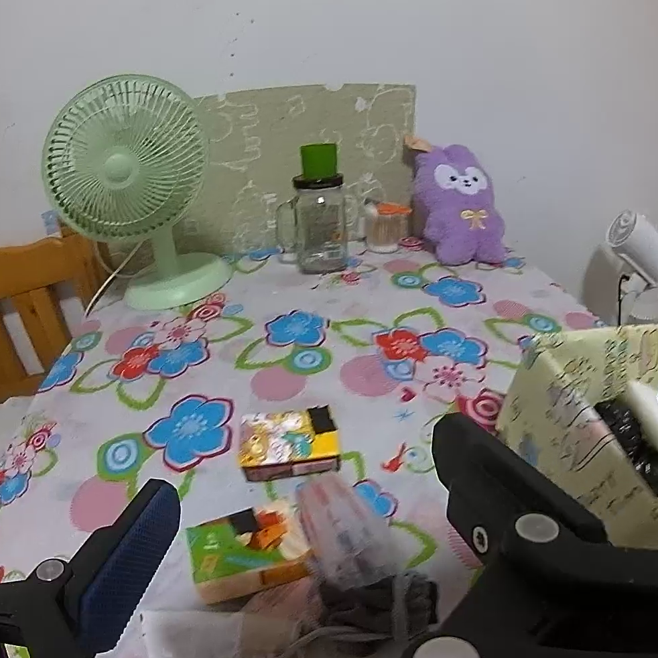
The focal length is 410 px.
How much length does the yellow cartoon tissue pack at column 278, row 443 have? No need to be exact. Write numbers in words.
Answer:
Seven centimetres.
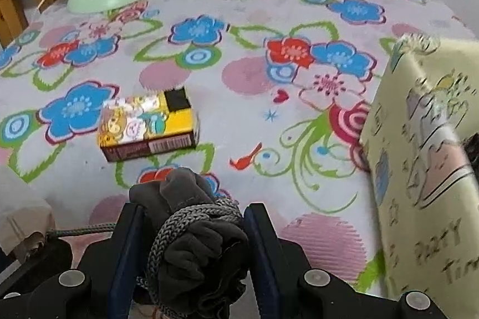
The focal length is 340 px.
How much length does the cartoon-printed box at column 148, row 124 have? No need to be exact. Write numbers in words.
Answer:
Eight centimetres.
